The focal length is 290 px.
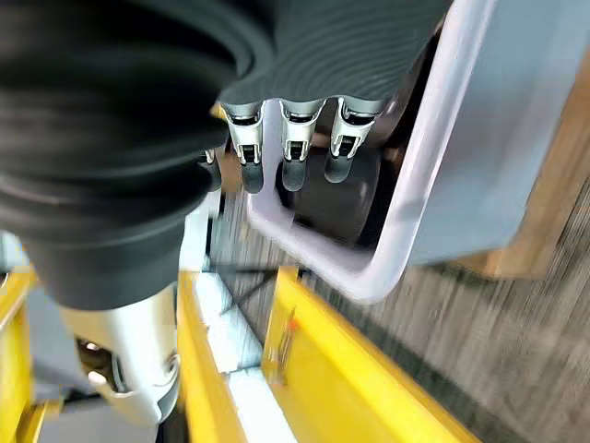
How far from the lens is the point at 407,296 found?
2.393 ft

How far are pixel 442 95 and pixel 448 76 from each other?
14mm

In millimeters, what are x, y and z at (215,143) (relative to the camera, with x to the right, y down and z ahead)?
(-15, -21, 67)

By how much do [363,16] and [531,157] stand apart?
415mm

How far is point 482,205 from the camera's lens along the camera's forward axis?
333 millimetres

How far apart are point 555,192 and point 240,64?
539 millimetres

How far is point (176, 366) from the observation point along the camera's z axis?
0.094m

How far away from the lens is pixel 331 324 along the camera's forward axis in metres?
0.687

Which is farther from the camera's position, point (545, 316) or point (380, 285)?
point (545, 316)

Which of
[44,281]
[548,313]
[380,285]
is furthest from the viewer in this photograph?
[548,313]

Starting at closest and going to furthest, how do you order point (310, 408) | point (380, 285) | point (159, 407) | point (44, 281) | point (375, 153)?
point (44, 281)
point (159, 407)
point (380, 285)
point (375, 153)
point (310, 408)

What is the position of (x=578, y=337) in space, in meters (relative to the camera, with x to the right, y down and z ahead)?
(0.470, 0.162, 0.455)

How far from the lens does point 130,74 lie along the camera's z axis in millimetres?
47

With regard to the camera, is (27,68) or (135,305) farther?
(135,305)

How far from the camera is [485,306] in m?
0.577

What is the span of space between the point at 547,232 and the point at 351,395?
0.460 metres

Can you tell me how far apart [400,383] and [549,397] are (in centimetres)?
23.8

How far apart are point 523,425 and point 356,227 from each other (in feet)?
1.673

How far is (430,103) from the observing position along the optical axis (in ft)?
0.741

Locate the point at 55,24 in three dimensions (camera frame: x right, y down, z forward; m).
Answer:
(-0.031, -0.029, 0.040)

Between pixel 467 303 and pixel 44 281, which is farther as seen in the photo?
pixel 467 303

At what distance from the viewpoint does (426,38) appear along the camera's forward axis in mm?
73

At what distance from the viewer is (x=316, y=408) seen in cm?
71.9
